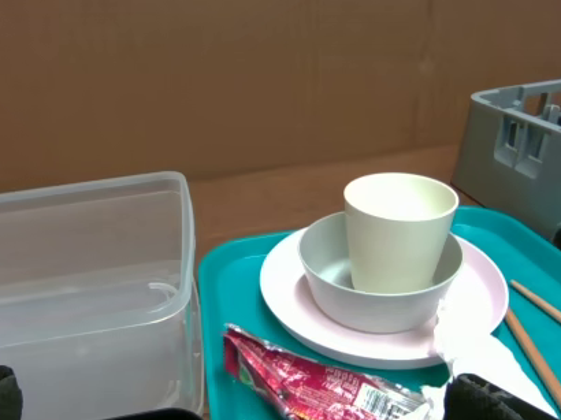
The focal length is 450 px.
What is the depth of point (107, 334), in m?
0.227
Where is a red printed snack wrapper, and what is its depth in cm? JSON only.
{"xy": [341, 404], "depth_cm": 25.9}
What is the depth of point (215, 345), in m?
0.323
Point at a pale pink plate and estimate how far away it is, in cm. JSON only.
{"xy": [475, 301], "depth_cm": 33.2}
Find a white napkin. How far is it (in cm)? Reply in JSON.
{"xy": [475, 355], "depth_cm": 26.2}
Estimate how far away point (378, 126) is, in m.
0.610
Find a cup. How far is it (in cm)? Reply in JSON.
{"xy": [402, 204], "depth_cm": 33.0}
